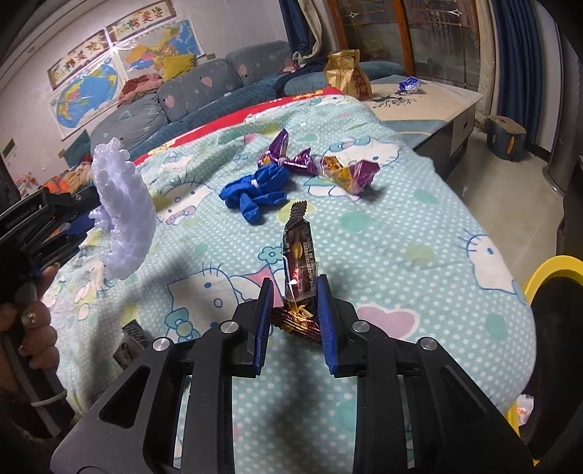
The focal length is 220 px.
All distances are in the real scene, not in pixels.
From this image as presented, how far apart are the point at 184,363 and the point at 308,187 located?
0.193 m

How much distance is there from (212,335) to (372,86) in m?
1.396

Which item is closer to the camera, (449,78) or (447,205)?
(447,205)

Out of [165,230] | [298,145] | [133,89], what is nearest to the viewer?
[165,230]

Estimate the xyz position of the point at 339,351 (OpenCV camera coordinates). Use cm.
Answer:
(1.7, 4.2, 6.9)

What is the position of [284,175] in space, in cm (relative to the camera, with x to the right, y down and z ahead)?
(-0.7, -5.7, 22.6)

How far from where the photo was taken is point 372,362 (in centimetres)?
5.9

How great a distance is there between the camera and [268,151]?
266 millimetres

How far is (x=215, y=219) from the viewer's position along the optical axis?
233 mm

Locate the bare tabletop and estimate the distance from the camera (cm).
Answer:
(437, 97), 77.7 cm

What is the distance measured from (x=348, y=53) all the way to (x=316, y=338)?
3.430ft

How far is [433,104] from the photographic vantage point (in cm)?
71.2

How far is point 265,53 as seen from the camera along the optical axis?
220.6cm

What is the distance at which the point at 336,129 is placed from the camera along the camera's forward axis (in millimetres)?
283

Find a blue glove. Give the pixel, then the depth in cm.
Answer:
(257, 190), 21.0 cm

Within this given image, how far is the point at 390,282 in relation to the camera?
0.131 meters

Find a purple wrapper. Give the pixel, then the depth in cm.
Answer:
[301, 162], 23.7 cm

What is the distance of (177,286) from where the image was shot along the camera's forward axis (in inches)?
6.98

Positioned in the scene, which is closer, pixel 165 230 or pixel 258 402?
pixel 258 402

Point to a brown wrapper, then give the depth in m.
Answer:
[300,255], 0.117 m

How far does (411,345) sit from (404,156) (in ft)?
0.698

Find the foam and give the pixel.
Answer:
(122, 212)

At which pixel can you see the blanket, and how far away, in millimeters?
(401, 226), 159 millimeters
